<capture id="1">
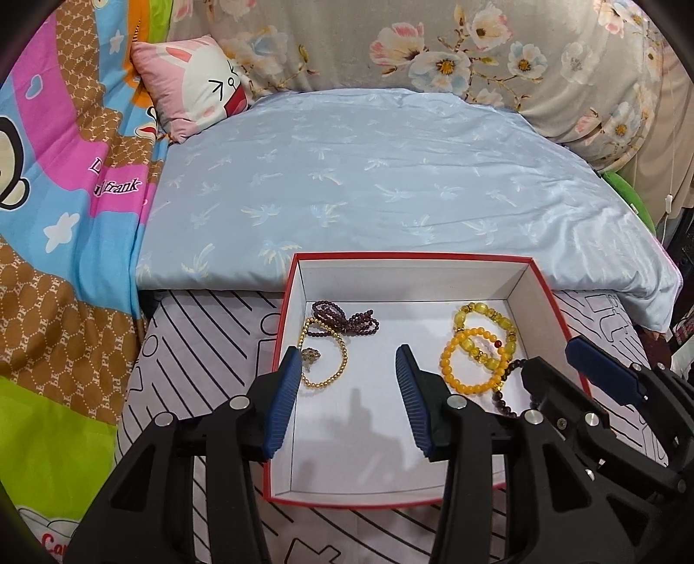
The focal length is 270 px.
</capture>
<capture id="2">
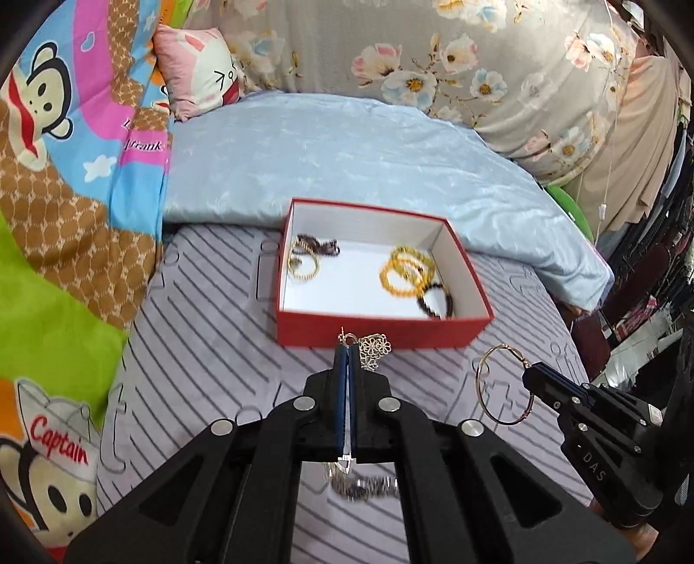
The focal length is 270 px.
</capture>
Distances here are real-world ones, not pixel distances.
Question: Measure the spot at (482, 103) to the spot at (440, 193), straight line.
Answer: 79.5cm

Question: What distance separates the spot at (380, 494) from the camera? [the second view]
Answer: 18.2cm

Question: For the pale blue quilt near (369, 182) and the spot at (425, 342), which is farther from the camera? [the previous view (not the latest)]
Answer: the pale blue quilt near (369, 182)

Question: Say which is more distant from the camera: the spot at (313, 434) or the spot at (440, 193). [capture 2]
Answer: the spot at (440, 193)

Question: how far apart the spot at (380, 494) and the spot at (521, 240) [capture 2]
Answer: 53.1cm

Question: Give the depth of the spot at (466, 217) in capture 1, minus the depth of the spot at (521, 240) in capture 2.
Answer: -17.0cm

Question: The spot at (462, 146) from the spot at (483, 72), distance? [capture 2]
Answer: 38.6cm

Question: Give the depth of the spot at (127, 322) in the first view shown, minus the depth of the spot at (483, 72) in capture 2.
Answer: -50.7cm

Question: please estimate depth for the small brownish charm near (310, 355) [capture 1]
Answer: 21.5cm

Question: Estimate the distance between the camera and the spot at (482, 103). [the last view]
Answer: 85.6cm

